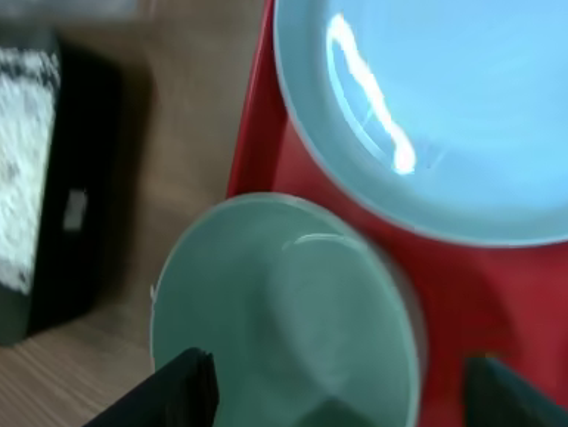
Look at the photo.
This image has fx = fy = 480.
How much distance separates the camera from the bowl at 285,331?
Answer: Approximately 0.230 meters.
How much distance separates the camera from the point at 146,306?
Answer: Approximately 0.288 meters.
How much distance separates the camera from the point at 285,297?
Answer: Approximately 0.230 meters.
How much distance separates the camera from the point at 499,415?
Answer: Approximately 0.073 meters.
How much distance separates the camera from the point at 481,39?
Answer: Approximately 0.175 meters.
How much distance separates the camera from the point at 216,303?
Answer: Approximately 0.220 meters.
